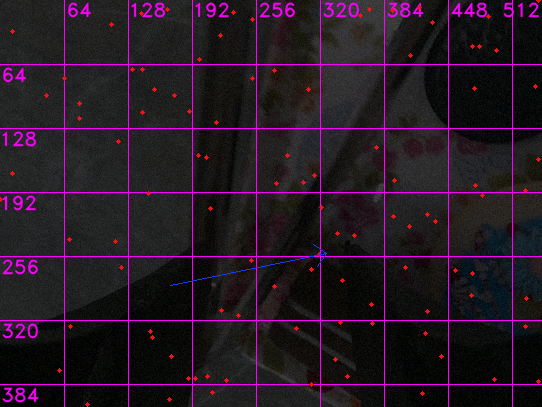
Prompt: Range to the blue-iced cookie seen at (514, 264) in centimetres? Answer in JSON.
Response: {"estimate_cm": 10.9}

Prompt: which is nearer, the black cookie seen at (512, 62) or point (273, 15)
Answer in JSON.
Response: {"estimate": "black cookie seen at (512, 62)"}

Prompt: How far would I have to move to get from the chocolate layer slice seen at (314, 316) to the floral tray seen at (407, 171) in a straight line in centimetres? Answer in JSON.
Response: {"estimate_cm": 6.6}

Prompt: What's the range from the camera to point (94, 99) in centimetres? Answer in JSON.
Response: {"estimate_cm": 21.3}

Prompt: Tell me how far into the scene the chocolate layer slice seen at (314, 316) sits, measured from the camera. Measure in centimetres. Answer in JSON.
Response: {"estimate_cm": 15.8}

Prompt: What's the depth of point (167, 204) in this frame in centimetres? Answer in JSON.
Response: {"estimate_cm": 21.2}

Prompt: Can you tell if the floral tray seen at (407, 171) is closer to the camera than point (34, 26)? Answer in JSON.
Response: {"estimate": true}

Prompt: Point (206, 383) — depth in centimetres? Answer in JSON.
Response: {"estimate_cm": 24.1}

